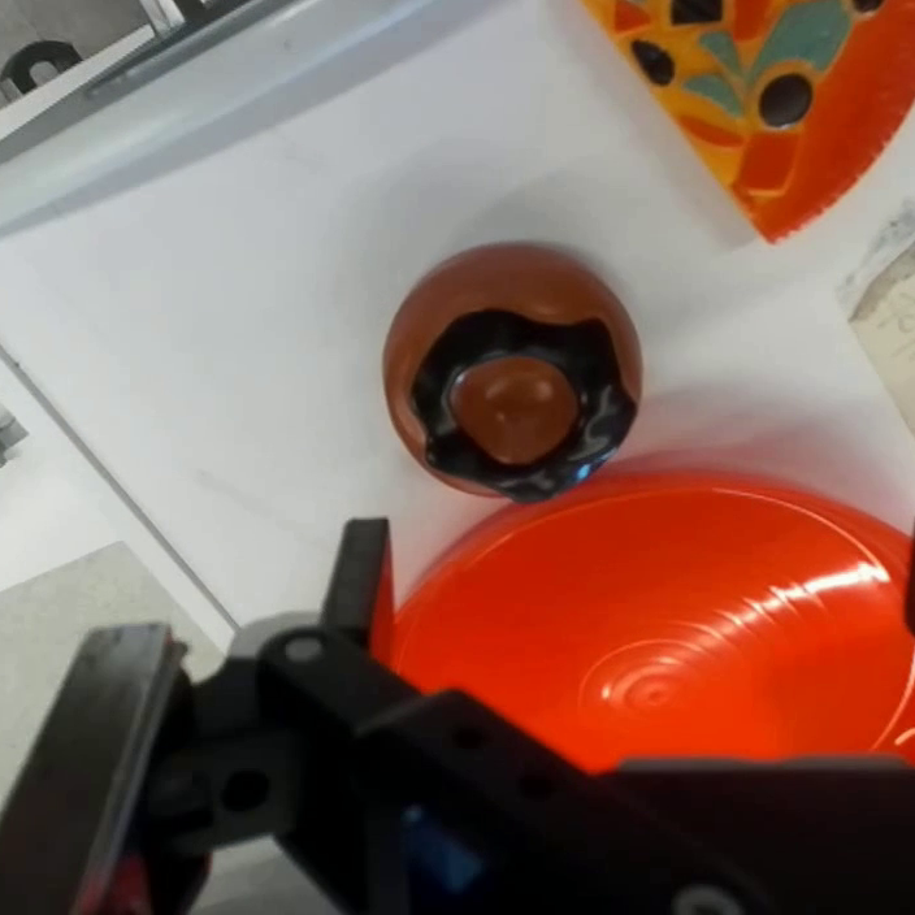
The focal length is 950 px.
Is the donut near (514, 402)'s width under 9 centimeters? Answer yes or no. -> Yes
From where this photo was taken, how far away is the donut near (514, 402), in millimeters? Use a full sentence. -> Measured from the camera, the donut near (514, 402) is 205 millimeters away.
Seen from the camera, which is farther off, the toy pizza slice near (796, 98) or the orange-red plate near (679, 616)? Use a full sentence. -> Comparing the toy pizza slice near (796, 98) with the orange-red plate near (679, 616), the object at greater depth is the orange-red plate.
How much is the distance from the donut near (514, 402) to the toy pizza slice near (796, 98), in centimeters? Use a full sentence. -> The donut near (514, 402) and the toy pizza slice near (796, 98) sit about 8.2 centimeters from each other.
